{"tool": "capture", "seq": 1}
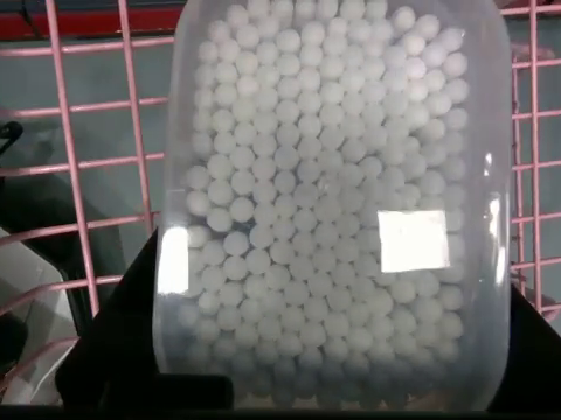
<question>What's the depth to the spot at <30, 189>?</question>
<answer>0.675 m.</answer>
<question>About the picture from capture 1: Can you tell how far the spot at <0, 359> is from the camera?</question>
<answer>0.500 m.</answer>
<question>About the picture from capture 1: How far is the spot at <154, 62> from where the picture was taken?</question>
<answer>0.739 m.</answer>
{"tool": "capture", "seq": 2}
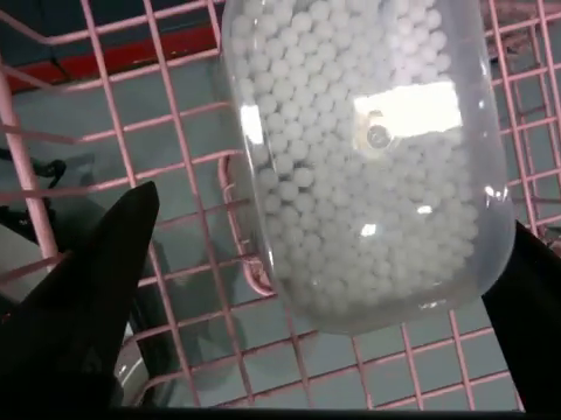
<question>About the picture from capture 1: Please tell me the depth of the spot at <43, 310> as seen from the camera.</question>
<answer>0.499 m.</answer>
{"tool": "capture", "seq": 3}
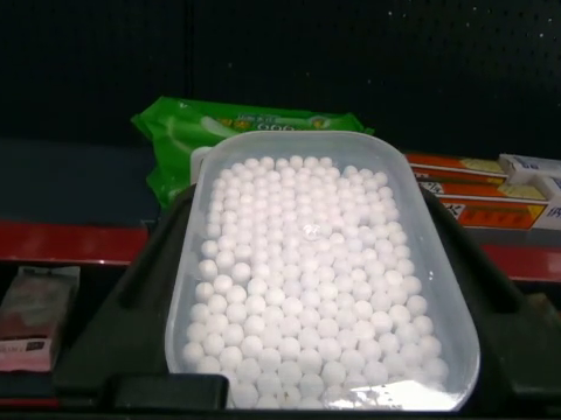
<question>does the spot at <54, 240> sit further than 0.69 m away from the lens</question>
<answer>Nope.</answer>
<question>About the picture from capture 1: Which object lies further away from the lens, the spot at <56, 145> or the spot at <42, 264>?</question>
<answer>The spot at <56, 145>.</answer>
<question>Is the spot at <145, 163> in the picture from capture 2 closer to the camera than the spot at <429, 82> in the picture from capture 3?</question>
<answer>Nope.</answer>
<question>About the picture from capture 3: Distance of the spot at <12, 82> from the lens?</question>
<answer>0.574 m.</answer>
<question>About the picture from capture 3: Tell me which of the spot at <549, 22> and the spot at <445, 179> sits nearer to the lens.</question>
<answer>The spot at <445, 179>.</answer>
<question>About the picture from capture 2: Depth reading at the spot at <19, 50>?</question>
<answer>0.666 m.</answer>
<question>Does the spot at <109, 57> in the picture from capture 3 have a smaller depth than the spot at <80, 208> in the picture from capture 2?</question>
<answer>Yep.</answer>
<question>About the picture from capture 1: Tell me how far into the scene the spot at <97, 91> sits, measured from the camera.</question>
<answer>0.710 m.</answer>
